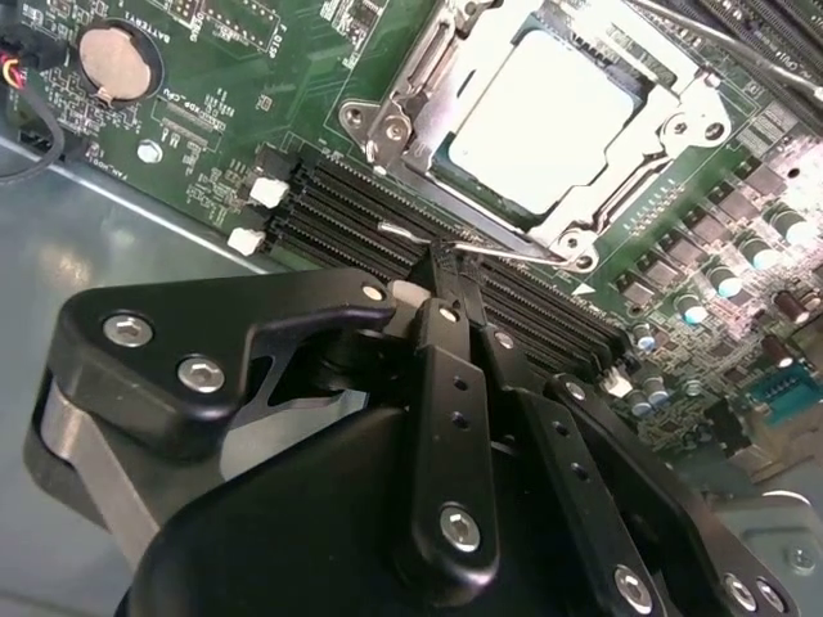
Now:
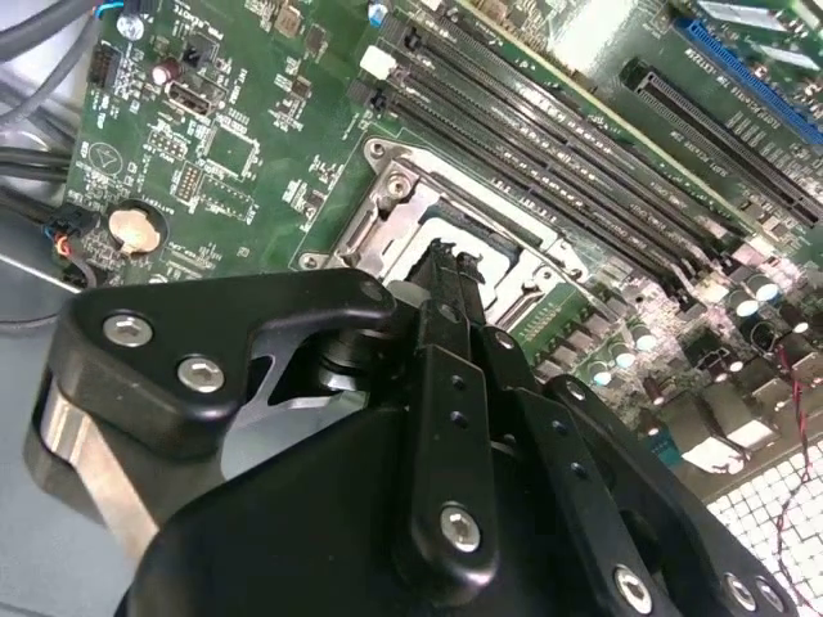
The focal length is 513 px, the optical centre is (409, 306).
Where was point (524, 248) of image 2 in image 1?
[654, 86]
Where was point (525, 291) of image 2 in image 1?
[644, 158]
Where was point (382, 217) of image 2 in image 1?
[461, 35]
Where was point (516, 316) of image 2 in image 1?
[627, 197]
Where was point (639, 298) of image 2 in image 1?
[794, 171]
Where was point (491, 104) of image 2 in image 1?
out of view
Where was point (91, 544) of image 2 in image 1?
hidden
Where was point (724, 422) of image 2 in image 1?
out of view
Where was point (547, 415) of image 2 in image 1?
on the gripper
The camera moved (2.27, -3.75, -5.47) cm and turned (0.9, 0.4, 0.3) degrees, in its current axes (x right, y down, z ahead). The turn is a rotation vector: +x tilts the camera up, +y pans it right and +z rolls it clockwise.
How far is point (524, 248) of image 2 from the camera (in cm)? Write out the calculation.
In image 1: (654, 86)
Lens distortion: small
With the camera's turn undone = (654, 86) rotated by (-0.9, -0.4, -0.3) degrees = (647, 95)
Parallax in y = 95 - 248 = -153 px
Pixels from centre = 95 - 306 = -211 px
Depth = (focal length · move down - pixels from centre · move ahead) / parallax = (513 · (-3.75) - (-211) · (-5.47)) / (-153) = (-1923.75 - 1154.17) / (-153) = -3077.92 / (-153) = 20.1 cm
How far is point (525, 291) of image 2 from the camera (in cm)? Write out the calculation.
In image 1: (644, 158)
Lens distortion: small
With the camera's turn undone = (644, 158) rotated by (-0.9, -0.4, -0.3) degrees = (638, 166)
Parallax in y = 166 - 291 = -125 px
Pixels from centre = 166 - 306 = -140 px
Depth = (focal length · move down - pixels from centre · move ahead) / parallax = (513 · (-3.75) - (-140) · (-5.47)) / (-125) = (-1923.75 - 765.8) / (-125) = -2689.55 / (-125) = 21.5 cm
